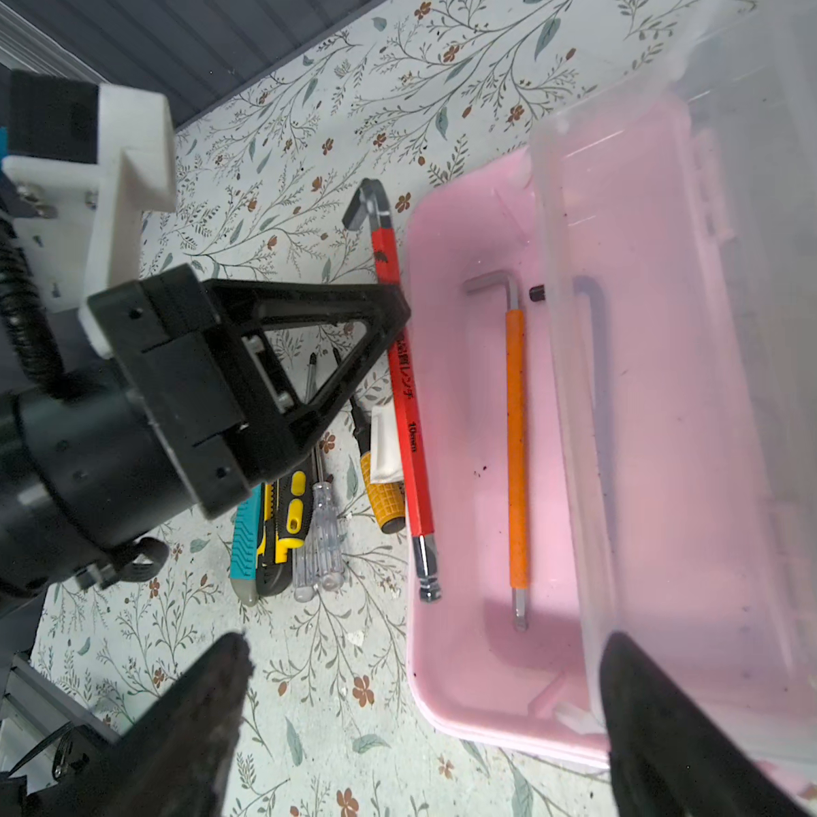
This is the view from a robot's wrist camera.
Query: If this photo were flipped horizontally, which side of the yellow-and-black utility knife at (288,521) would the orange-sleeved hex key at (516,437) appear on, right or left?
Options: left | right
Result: left
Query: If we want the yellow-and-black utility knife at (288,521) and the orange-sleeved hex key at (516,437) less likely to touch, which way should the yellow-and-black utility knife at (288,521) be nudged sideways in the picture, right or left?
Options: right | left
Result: left
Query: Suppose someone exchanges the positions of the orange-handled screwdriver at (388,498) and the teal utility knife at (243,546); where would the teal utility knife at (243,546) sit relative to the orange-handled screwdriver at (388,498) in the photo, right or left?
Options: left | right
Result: right
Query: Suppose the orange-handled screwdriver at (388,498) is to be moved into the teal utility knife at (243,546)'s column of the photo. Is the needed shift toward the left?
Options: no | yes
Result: yes
